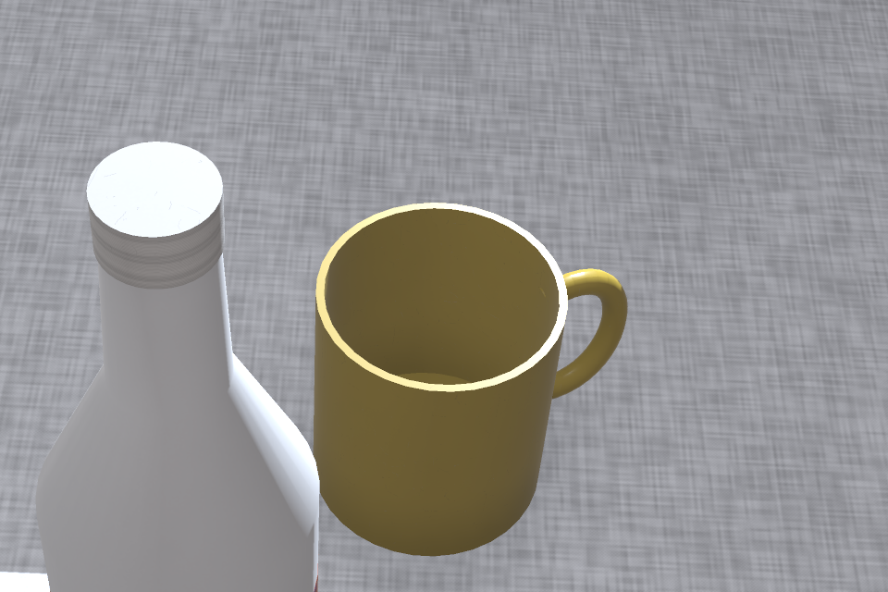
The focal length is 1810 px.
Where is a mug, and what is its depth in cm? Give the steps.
Location: (443, 329)
Edge pixels: (350, 528), (513, 223)
Span in pixels = √((513 - 350)² + (528 - 223)²) = 346 px
Actual span ≈ 13.5 cm
Depth = focal length × actual span / span in pixels = 1810 × 13.5 / 346 = 70.6 cm
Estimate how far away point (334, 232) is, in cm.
81.1
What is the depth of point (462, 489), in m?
0.67
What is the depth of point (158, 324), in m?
0.41
